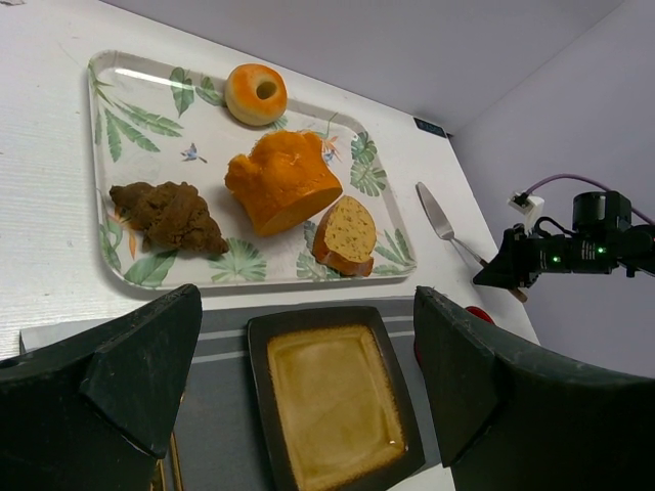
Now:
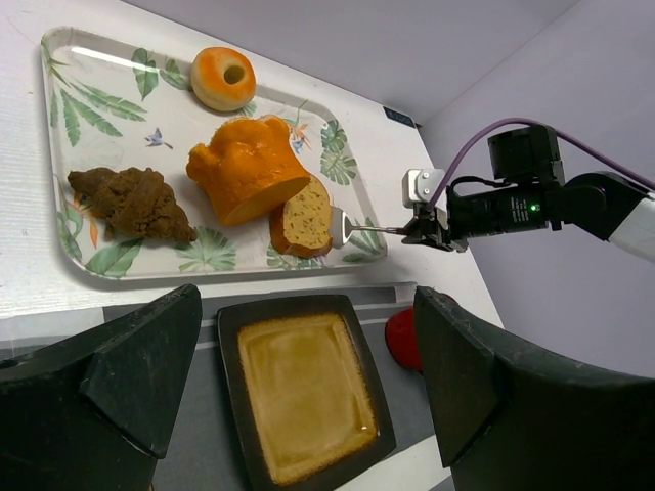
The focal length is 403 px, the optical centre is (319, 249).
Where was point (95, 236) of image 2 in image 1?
[133, 248]
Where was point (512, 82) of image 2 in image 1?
[547, 90]
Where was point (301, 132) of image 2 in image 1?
[331, 144]
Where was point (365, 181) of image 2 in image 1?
[395, 192]
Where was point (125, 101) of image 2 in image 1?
[163, 118]
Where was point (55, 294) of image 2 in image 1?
[96, 302]
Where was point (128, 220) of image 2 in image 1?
[164, 232]
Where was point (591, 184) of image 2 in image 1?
moved
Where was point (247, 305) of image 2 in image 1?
[276, 316]
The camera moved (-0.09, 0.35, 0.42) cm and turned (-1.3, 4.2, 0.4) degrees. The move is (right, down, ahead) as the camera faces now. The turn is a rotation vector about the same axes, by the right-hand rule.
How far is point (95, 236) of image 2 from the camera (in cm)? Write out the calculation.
In image 1: (133, 248)
Lens distortion: small
Without the rotation = (133, 248) rotated by (1.3, -4.2, -0.4) degrees = (96, 240)
Shift in y = 240 - 236 = 4 px, too small to triangulate
Depth by eye ≈ 37.3 cm
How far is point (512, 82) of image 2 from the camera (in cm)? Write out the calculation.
In image 1: (547, 90)
Lens distortion: small
Without the rotation = (547, 90) rotated by (1.3, -4.2, -0.4) degrees = (510, 84)
Shift in x = 510 - 512 = -2 px, too small to triangulate
Depth by eye ≈ 85.9 cm
